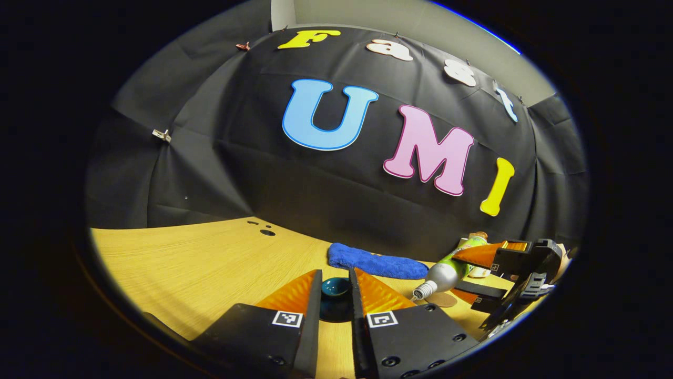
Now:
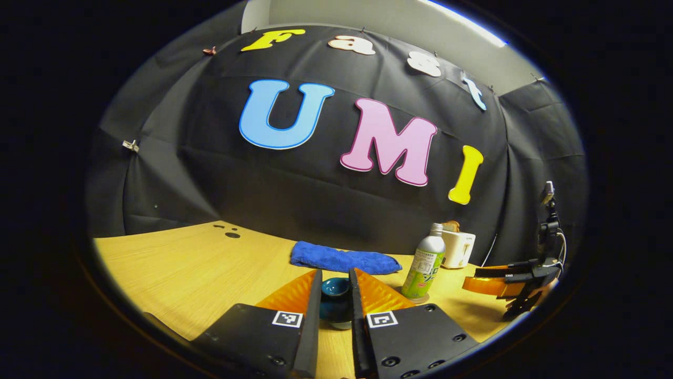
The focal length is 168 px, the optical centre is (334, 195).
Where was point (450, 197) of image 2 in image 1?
[481, 208]
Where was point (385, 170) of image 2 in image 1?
[425, 178]
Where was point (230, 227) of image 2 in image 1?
[264, 224]
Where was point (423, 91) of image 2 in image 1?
[461, 100]
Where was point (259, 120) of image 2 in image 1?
[303, 120]
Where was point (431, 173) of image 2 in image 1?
[466, 183]
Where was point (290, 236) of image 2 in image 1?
[326, 237]
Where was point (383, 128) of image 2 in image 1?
[425, 136]
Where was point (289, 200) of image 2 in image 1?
[330, 201]
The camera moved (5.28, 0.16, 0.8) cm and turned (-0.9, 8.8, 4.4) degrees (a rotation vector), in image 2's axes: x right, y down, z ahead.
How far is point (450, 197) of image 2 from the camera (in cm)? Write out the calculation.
In image 1: (481, 208)
Lens distortion: too large to triangulate
Depth ~ 60.1 cm
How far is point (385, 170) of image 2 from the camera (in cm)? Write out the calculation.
In image 1: (425, 178)
Lens distortion: too large to triangulate
Depth ~ 57.4 cm
